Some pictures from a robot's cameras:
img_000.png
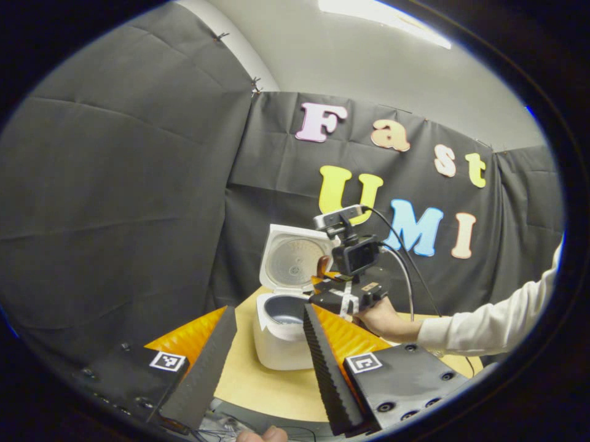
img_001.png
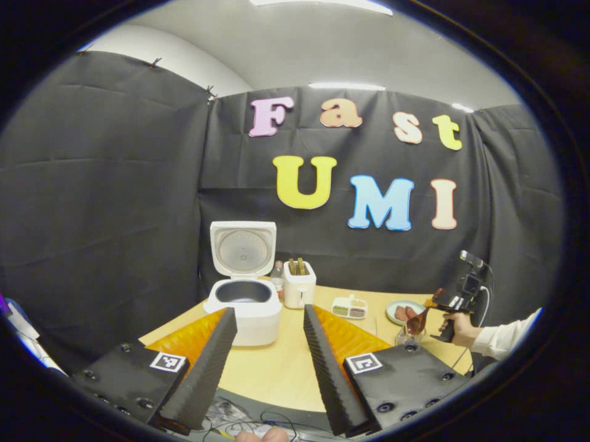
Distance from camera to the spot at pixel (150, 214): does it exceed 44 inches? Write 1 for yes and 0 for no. 0
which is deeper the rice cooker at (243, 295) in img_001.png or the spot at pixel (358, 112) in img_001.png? The spot at pixel (358, 112) in img_001.png.
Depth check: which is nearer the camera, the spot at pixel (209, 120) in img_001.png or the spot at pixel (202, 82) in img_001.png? The spot at pixel (209, 120) in img_001.png.
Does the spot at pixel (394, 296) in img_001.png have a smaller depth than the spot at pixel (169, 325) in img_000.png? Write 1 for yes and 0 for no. 0
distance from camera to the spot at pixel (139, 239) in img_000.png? 22.2 inches.
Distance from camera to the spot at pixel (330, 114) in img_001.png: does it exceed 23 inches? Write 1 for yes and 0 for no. 1
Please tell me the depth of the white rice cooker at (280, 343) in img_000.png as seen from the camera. 13.7 inches.
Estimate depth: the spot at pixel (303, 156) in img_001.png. 42.7 inches.
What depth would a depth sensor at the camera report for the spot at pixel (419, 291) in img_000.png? 39.2 inches.
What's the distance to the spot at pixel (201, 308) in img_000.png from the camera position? 37.5 inches.
